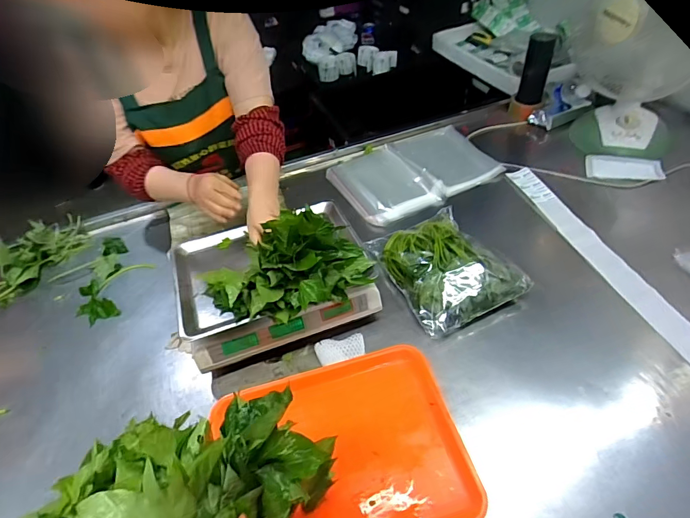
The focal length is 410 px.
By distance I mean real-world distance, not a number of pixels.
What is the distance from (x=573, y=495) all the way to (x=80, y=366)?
2.703ft

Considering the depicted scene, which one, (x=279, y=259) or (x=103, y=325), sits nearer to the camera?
(x=279, y=259)

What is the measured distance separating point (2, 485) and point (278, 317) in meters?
0.478

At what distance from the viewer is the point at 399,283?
77.6 centimetres

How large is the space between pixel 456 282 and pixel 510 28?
3.005 ft

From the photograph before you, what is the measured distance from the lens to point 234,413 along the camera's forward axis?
399 millimetres

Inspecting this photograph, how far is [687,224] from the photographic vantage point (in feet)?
2.571

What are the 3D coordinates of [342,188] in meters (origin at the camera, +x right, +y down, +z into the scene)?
(-0.007, -0.172, 1.007)

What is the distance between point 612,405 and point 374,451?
40.7cm

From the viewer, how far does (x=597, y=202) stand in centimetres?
109.7

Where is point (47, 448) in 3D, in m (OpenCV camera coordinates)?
(-0.471, 0.299, 0.650)

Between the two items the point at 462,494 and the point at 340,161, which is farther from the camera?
the point at 340,161

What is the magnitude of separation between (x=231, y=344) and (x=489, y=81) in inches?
39.02

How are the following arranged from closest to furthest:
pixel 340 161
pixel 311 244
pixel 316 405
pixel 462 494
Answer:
pixel 462 494
pixel 316 405
pixel 311 244
pixel 340 161

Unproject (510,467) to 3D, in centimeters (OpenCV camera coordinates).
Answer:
(23.4, 29.4, 58.1)

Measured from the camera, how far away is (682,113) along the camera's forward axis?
77.3cm

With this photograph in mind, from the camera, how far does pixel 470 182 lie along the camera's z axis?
0.933 m

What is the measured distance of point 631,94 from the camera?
77.9 centimetres

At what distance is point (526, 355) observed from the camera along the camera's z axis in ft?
2.317

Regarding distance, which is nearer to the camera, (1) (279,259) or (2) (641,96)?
(1) (279,259)

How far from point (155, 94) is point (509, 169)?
771 mm

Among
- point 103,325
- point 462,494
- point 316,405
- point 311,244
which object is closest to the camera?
point 462,494

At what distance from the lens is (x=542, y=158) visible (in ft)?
3.270
